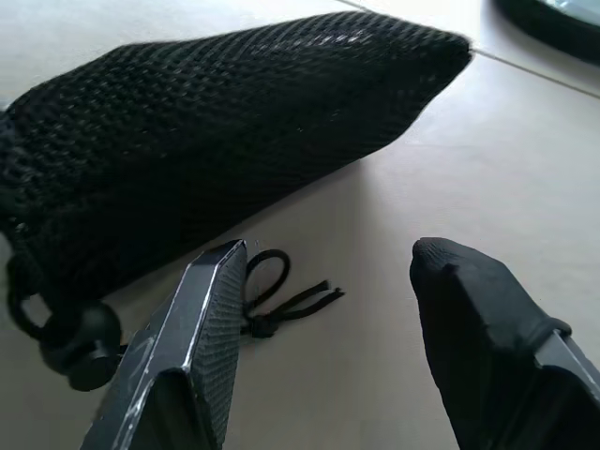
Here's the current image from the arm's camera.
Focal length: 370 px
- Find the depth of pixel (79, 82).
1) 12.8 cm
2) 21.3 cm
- 1) 12.8 cm
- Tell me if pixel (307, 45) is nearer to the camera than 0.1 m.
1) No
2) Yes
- 1) No
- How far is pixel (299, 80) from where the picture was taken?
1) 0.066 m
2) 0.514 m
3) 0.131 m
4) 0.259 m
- 3) 0.131 m
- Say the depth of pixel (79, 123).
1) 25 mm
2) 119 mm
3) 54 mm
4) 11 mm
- 2) 119 mm
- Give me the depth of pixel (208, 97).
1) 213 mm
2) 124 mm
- 2) 124 mm
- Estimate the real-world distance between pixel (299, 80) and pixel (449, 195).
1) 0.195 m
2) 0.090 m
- 2) 0.090 m
